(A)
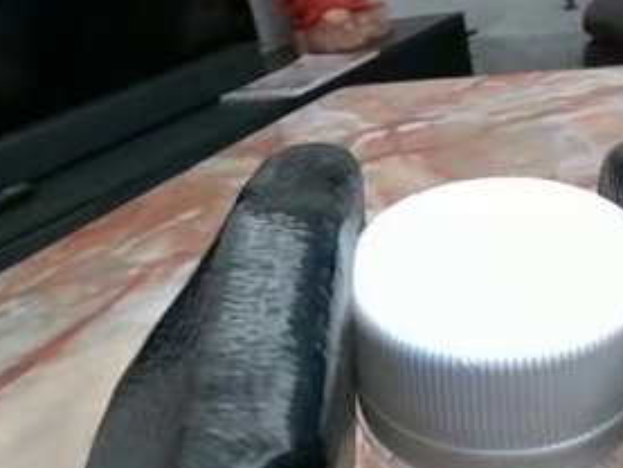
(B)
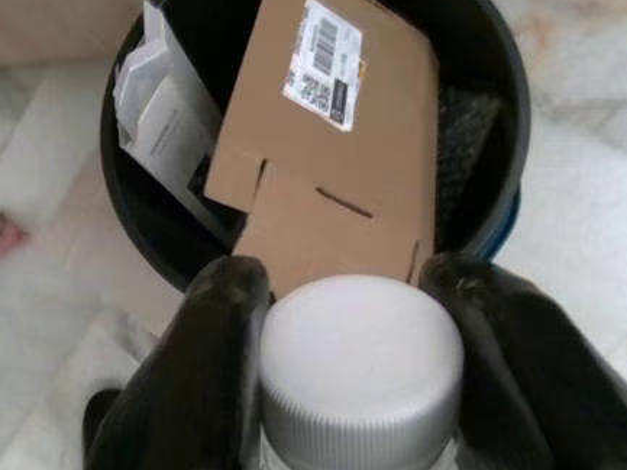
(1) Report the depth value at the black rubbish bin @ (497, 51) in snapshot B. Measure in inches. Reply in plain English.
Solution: Seen from the camera, the black rubbish bin @ (497, 51) in snapshot B lies at a depth of 17.3 inches.
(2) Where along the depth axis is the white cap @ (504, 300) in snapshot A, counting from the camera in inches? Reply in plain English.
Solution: Seen from the camera, the white cap @ (504, 300) in snapshot A lies at a depth of 2.9 inches.
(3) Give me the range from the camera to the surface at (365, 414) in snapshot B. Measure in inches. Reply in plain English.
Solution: The estimated depth of the surface at (365, 414) in snapshot B from the camera is 2.8 inches.
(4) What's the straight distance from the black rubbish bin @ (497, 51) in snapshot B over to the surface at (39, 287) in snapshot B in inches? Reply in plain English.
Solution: The 3D distance between the black rubbish bin @ (497, 51) in snapshot B and the surface at (39, 287) in snapshot B comes to 23.1 inches.
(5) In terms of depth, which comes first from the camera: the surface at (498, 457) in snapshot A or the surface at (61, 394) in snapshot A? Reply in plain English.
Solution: From the camera's viewpoint, the closer of the surface at (498, 457) in snapshot A and the surface at (61, 394) in snapshot A is the surface at (498, 457) in snapshot A.
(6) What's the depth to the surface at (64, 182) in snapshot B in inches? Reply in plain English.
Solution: The surface at (64, 182) in snapshot B lies at roughly 28.7 inches from the camera.
